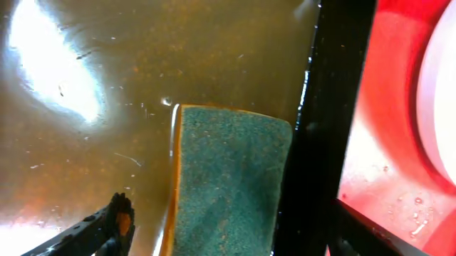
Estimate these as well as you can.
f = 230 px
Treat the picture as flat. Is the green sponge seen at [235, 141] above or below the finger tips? Above.
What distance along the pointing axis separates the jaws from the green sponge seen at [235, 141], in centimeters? 2.3 centimeters.
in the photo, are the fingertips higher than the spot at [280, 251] Yes.
